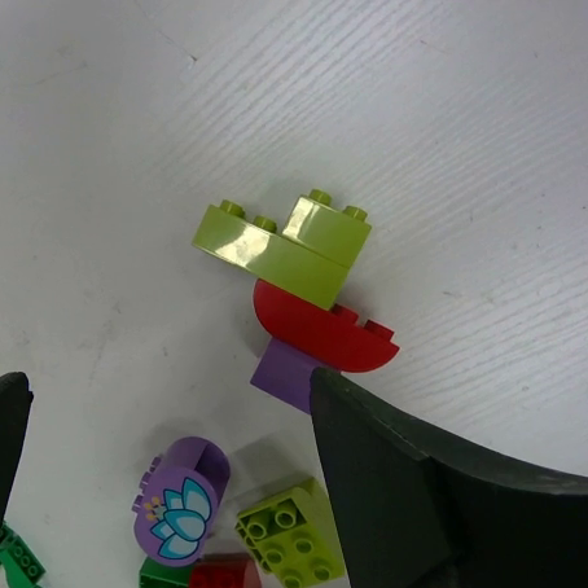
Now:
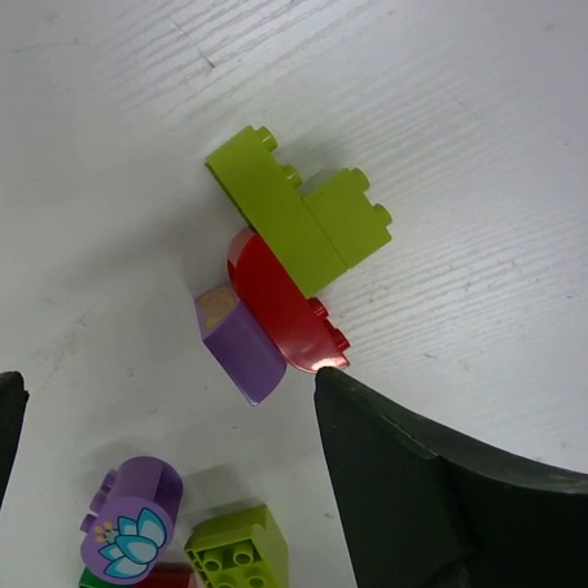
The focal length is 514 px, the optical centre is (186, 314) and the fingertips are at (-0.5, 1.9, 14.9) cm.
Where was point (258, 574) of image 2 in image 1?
[304, 537]
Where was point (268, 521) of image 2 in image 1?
[315, 489]
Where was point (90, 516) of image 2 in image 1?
[139, 496]
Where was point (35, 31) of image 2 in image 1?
[52, 63]
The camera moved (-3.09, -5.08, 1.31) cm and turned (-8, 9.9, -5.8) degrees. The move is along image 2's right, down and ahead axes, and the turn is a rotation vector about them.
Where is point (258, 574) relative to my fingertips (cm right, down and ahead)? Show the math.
Match in image 1: (304, 537)
Lens distortion: small
Corrected for the turn = (304, 537) rotated by (8, -9.9, 5.8) degrees = (192, 458)
Disparity in y = 458 - 574 = -116 px
Pixels from centre = 458 - 314 = 144 px
Depth = (focal length × move down - pixels from centre × move ahead) / disparity = (514 × (-5.08) - 144 × 1.31) / (-116) = (-2611.12 - 188.64) / (-116) = -2799.76 / (-116) = 24.1 cm
Right of the camera = (x - centre x) × depth / focal length = (258 - 186) × 24.1 / 514 = 3.4 cm
Down from the camera = (y - centre y) × depth / focal length = (574 - 314) × 24.1 / 514 = 12.2 cm
Offset = (right, down, depth) - fingertips = (3.4, 12.2, 24.1) - (-0.5, 1.9, 14.9) = (3.9, 10.3, 9.2) cm
Between the fingers? no
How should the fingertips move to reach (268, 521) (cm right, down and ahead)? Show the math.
Match in image 1: (315, 489)
Lens distortion: small
Corrected for the turn = (315, 489) rotated by (8, -9.9, 5.8) degrees = (207, 416)
Disparity in y = 416 - 521 = -105 px
Pixels from centre = 416 - 314 = 102 px
Depth = (focal length × move down - pixels from centre × move ahead) / disparity = (514 × (-5.08) - 102 × 1.31) / (-105) = (-2611.12 - 133.62) / (-105) = -2744.74 / (-105) = 26.1 cm
Right of the camera = (x - centre x) × depth / focal length = (268 - 186) × 26.1 / 514 = 4.2 cm
Down from the camera = (y - centre y) × depth / focal length = (521 - 314) × 26.1 / 514 = 10.5 cm
Offset = (right, down, depth) - fingertips = (4.2, 10.5, 26.1) - (-0.5, 1.9, 14.9) = (4.7, 8.6, 11.2) cm
Between the fingers? no
